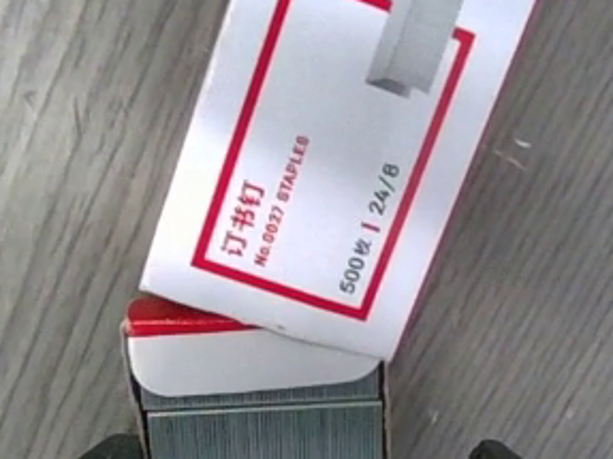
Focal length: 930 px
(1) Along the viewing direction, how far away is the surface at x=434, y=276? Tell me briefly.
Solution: Close to 14.7 centimeters.
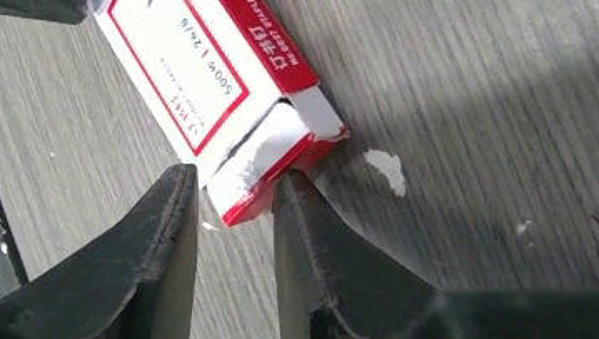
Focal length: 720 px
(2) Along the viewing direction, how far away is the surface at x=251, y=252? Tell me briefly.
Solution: Close to 17.7 centimeters.
